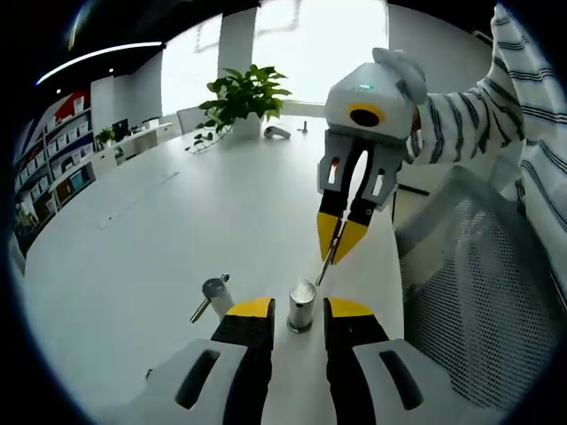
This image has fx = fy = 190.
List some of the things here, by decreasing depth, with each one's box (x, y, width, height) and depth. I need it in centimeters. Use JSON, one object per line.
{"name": "gray mesh chair", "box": [176, 107, 30, 28], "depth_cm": 129.6}
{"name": "green potted plant", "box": [195, 64, 96, 81], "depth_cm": 68.2}
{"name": "silver metal cylinder", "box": [287, 279, 29, 54], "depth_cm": 12.9}

